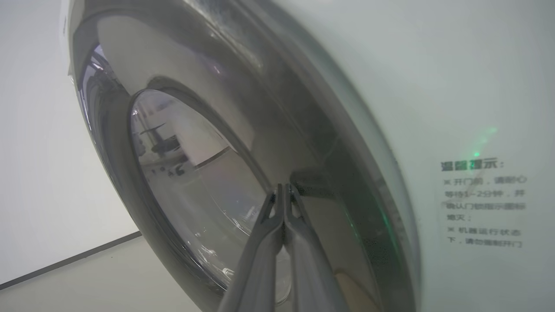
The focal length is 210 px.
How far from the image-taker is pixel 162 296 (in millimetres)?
906
